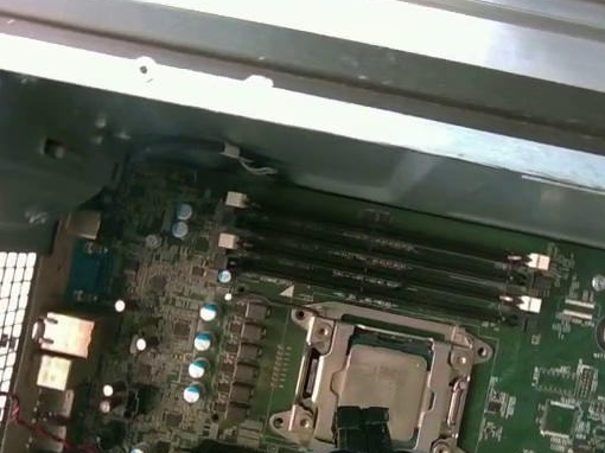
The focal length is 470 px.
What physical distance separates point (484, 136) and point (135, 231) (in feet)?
0.652

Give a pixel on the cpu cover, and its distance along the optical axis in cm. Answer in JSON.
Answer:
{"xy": [314, 362], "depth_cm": 23.1}

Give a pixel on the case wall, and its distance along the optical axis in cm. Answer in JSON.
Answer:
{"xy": [344, 97], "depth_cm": 9.3}

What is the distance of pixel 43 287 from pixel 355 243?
0.146 metres

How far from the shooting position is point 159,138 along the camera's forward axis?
0.192 meters

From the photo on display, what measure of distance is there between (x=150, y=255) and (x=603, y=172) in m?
0.209

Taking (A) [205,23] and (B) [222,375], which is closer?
(A) [205,23]

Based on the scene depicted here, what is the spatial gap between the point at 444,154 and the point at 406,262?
0.149 meters

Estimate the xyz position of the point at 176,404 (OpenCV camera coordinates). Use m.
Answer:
(-0.064, 0.091, 0.239)

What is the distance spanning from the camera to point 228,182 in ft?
0.803

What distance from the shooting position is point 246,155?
0.210 metres

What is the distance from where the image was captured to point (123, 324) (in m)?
0.243

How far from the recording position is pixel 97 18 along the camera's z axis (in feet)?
0.316

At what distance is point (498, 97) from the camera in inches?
3.53

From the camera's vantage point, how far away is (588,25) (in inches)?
10.22

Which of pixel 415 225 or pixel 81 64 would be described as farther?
pixel 415 225

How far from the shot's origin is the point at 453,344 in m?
0.228

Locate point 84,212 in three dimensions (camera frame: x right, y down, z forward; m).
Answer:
(-0.100, -0.006, 0.223)

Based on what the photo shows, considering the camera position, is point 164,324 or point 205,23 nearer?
point 205,23
